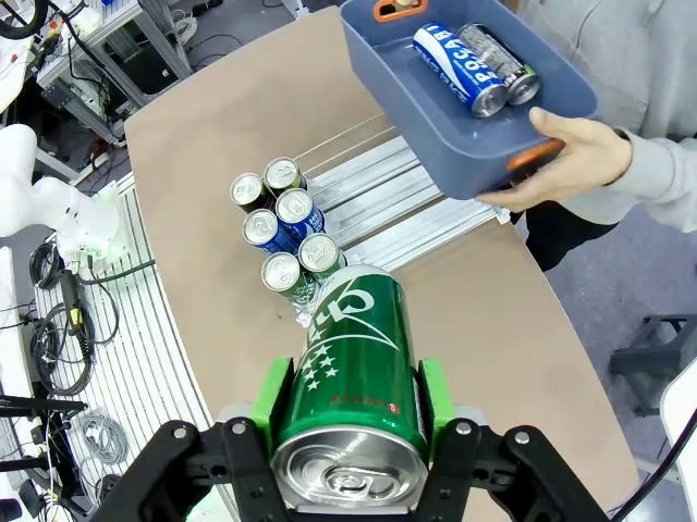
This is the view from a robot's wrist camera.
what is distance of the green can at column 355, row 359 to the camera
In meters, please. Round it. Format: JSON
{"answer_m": 0.12}
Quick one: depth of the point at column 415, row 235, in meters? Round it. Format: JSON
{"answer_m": 0.62}
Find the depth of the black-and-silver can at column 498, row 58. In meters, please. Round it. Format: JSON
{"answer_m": 0.41}
